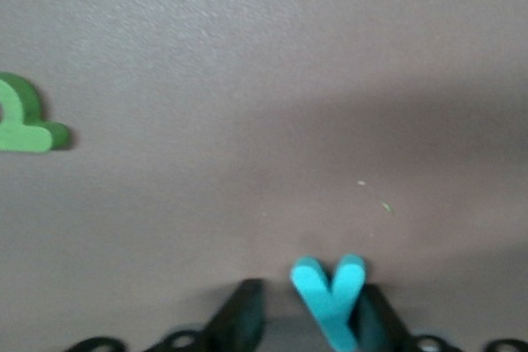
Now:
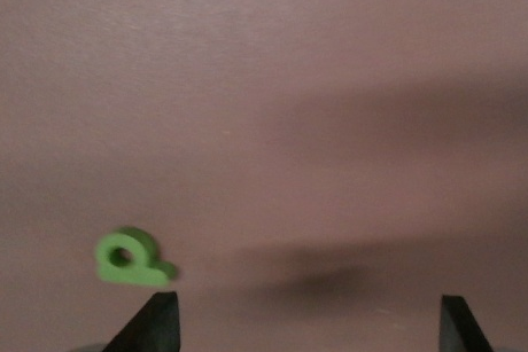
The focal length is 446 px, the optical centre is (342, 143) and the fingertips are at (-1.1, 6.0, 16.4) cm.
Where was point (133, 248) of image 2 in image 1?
[5, 96]
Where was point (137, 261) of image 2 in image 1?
[9, 116]
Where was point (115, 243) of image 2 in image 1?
out of view
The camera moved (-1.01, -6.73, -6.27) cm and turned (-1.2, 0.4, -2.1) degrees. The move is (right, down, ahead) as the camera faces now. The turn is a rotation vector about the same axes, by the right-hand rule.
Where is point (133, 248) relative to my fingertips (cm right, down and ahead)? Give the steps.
Same point in image 1: (5, 96)
Lens distortion: small
Corrected for the turn = (5, 96) rotated by (1.2, -0.4, 2.1) degrees = (1, 74)
Parallax in y = 74 - 248 = -174 px
Pixels from centre = 74 - 143 = -69 px
Depth = (focal length * move down - pixels from centre * move ahead) / parallax = (446 * (-6.73) - (-69) * (-6.27)) / (-174) = (-3001.58 - 432.63) / (-174) = -3434.21 / (-174) = 19.7 cm
Right of the camera = (x - centre x) * depth / focal length = (133 - 342) * 19.7 / 446 = -9.2 cm
Down from the camera = (y - centre y) * depth / focal length = (248 - 143) * 19.7 / 446 = 4.6 cm
Offset = (right, down, depth) - fingertips = (-9.2, 4.6, 19.7) - (-1.1, 6.0, 16.4) = (-8.1, -1.4, 3.3) cm
Between the fingers? no
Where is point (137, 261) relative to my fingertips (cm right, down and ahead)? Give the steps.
Same point in image 1: (9, 116)
Lens distortion: small
Corrected for the turn = (9, 116) rotated by (1.2, -0.4, 2.1) degrees = (5, 94)
Parallax in y = 94 - 261 = -167 px
Pixels from centre = 94 - 143 = -49 px
Depth = (focal length * move down - pixels from centre * move ahead) / parallax = (446 * (-6.73) - (-49) * (-6.27)) / (-167) = (-3001.58 - 307.23) / (-167) = -3308.81 / (-167) = 19.8 cm
Right of the camera = (x - centre x) * depth / focal length = (137 - 342) * 19.8 / 446 = -9.1 cm
Down from the camera = (y - centre y) * depth / focal length = (261 - 143) * 19.8 / 446 = 5.2 cm
Offset = (right, down, depth) - fingertips = (-9.1, 5.2, 19.8) - (-1.1, 6.0, 16.4) = (-8.0, -0.8, 3.4) cm
Between the fingers? no
